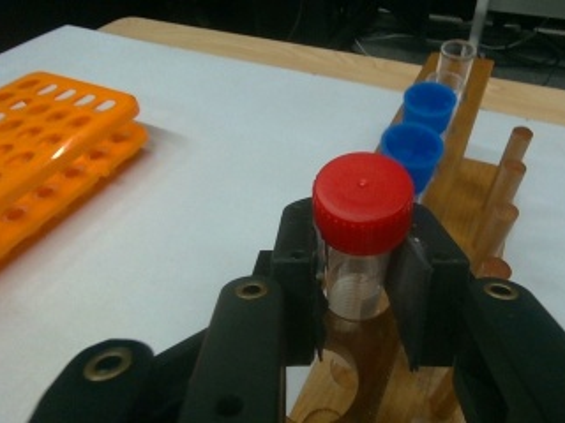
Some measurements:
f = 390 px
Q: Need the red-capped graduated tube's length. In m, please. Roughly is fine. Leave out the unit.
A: 0.04
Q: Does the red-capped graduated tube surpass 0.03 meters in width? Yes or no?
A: no
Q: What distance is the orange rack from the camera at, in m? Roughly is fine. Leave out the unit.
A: 0.26
